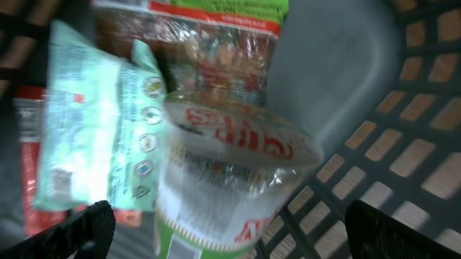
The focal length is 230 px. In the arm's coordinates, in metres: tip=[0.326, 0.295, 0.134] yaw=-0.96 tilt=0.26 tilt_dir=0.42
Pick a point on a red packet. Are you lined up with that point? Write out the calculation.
Red packet: at (40, 220)
Spot straight below the gripper: (225, 166)
Offset right in the picture ≈ -0.153 m
Offset up in the picture ≈ -0.063 m
Picture right, in the arm's axes = (cos(yaw), sin(yaw)) = (cos(-0.96), sin(-0.96)) = (0.574, -0.819)
Picture up, in the arm's axes = (-sin(yaw), cos(yaw)) = (0.819, 0.574)
Move = offset right × picture right + offset up × picture up = -0.153 × (0.574, -0.819) + (-0.063) × (0.819, 0.574) = (-0.139, 0.089) m
New position = tip + move = (0.326, 0.295) + (-0.139, 0.089) = (0.187, 0.384) m
Length of the move = √((-0.139)² + 0.089²) = 0.165 m
Lined up (within 0.02 m)? 0.165 ≥ 0.02, so no
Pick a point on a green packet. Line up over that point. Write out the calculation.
Green packet: at (101, 150)
Spot straight below the gripper: (225, 166)
Offset right in the picture ≈ -0.077 m
Offset up in the picture ≈ 0.010 m
Picture right, in the arm's axes = (cos(yaw), sin(yaw)) = (cos(-0.96), sin(-0.96)) = (0.574, -0.819)
Picture up, in the arm's axes = (-sin(yaw), cos(yaw)) = (0.819, 0.574)
Move = offset right × picture right + offset up × picture up = -0.077 × (0.574, -0.819) + 0.010 × (0.819, 0.574) = (-0.036, 0.069) m
New position = tip + move = (0.326, 0.295) + (-0.036, 0.069) = (0.290, 0.364) m
Length of the move = √((-0.036)² + 0.069²) = 0.078 m
Lined up before moving (within 0.02 m)? 0.078 ≥ 0.02, so no
